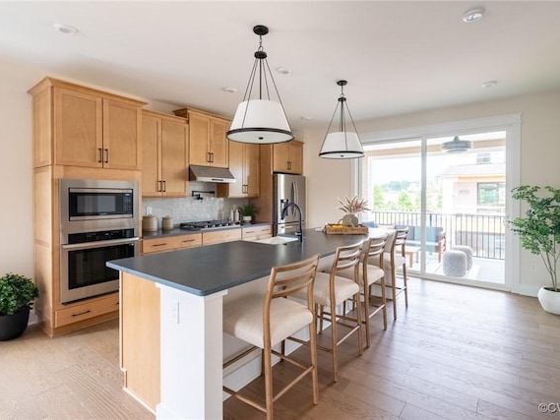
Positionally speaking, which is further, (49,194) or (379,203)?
(379,203)

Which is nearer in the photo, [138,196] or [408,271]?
[138,196]

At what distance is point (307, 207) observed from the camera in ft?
20.5

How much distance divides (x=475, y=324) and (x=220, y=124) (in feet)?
13.7

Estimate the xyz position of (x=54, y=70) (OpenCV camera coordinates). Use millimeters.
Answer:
(-2360, -1464, 3348)

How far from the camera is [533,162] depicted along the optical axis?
13.5 feet

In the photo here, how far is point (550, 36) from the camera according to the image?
101 inches

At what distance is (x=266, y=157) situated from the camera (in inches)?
215

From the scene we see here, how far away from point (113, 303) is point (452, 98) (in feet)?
16.2

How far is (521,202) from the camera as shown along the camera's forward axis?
421cm

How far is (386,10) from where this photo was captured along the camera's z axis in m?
2.24

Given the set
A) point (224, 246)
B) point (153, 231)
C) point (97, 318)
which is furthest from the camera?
point (153, 231)

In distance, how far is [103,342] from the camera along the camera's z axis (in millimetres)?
2945

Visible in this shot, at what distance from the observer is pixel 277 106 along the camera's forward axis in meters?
2.29

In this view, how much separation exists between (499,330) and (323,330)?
70.0 inches

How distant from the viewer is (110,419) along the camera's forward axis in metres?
1.93

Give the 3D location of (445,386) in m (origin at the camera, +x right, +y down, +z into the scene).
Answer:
(1.17, 1.25, 2.22)

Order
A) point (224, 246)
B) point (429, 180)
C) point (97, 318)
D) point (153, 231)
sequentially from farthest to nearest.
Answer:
1. point (429, 180)
2. point (153, 231)
3. point (97, 318)
4. point (224, 246)

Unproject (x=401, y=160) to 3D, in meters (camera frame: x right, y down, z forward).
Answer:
(2.07, -0.84, 5.35)

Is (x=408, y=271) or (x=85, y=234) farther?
(x=408, y=271)

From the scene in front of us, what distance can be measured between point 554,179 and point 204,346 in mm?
4680

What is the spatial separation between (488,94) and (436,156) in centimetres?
113

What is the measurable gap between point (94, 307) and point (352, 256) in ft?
8.81
